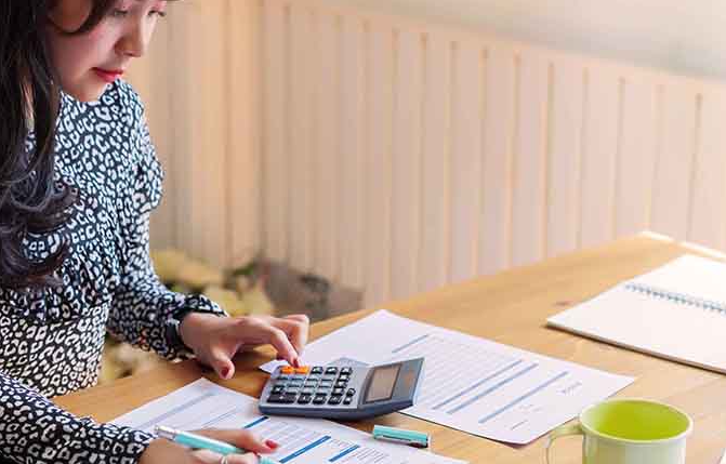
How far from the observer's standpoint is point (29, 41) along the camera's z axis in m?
1.34

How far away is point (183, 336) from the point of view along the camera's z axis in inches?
60.5

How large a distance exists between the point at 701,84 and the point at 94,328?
1.16 meters

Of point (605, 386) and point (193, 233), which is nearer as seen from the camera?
point (605, 386)

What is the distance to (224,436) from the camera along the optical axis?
119cm

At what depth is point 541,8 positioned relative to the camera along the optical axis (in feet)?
8.41

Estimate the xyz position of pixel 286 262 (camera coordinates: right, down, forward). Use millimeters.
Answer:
(-168, 66, 3107)

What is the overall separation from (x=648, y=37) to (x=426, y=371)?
114 centimetres

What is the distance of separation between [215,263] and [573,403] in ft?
5.96

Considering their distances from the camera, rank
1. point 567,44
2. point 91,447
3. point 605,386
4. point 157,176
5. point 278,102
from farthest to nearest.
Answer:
point 278,102
point 567,44
point 157,176
point 605,386
point 91,447

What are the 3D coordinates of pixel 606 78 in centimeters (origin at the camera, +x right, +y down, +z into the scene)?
(41, -26, 244)

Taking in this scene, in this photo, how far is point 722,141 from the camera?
2.30m

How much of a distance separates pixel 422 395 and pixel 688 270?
513 millimetres

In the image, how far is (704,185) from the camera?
235cm

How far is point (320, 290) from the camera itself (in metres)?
3.03

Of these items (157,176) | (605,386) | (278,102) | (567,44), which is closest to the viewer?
(605,386)

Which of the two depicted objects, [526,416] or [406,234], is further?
[406,234]

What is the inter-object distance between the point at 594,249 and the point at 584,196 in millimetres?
675

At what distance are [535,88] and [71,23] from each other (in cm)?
133

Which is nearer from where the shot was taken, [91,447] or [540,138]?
[91,447]

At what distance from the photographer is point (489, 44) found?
8.46 ft

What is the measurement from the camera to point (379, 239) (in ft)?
9.48

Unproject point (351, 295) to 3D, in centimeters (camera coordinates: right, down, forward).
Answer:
(-3, 13, 300)
